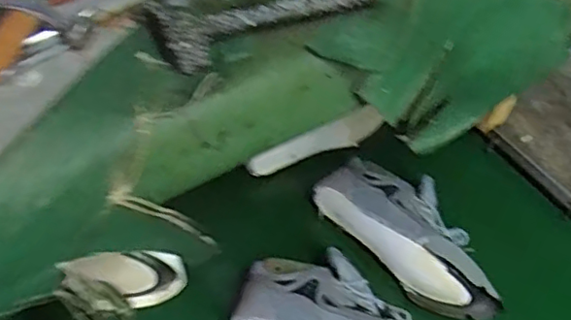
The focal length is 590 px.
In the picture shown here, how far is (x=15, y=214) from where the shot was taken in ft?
1.403

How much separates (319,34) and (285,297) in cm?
34.7

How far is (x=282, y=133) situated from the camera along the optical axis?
20.88 inches

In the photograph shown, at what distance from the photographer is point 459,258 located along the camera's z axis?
2.442 ft

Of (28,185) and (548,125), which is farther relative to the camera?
(548,125)

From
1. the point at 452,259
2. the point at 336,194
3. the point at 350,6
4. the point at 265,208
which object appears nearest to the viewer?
the point at 350,6

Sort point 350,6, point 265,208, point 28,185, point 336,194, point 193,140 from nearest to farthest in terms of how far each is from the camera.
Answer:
point 28,185 < point 193,140 < point 350,6 < point 336,194 < point 265,208

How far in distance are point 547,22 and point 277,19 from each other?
0.334m

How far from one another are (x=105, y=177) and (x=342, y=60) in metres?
0.229

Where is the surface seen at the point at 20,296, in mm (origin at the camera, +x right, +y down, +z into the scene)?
(-220, 113, 486)

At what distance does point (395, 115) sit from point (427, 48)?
0.074 m

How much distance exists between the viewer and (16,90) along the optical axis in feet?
1.540

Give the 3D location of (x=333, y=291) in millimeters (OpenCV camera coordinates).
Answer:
(60, 165, 742)

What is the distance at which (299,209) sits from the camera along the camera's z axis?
0.931 meters

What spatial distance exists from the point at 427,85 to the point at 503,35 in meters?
0.120

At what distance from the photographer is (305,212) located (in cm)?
93.3

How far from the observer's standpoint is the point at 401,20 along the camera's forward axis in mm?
545

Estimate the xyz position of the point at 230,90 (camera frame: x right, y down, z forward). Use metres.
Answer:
(-0.045, -0.057, 0.483)

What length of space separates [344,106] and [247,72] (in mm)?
118

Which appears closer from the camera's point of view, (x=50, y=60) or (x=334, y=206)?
(x=50, y=60)

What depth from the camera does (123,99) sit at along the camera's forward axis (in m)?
0.453

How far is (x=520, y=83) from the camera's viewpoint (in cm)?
71.4

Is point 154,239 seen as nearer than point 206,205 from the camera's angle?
Yes
